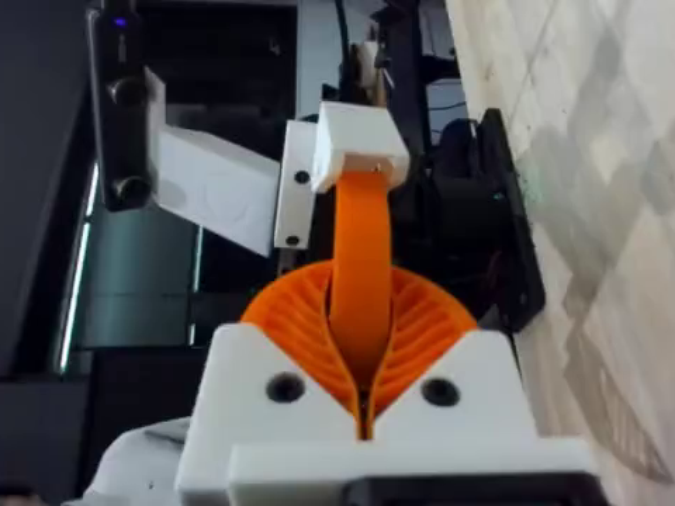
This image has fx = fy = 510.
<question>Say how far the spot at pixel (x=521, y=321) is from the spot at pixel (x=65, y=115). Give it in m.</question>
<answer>2.096 metres.</answer>
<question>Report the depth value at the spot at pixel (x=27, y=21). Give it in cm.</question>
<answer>210.4 centimetres.</answer>
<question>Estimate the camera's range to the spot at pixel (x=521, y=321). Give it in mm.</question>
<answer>400 millimetres.</answer>
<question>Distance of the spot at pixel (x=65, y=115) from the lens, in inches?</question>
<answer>79.3 inches.</answer>
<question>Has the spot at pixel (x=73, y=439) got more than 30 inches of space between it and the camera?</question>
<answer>Yes.</answer>
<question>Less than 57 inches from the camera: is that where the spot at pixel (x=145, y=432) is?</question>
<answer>Yes.</answer>
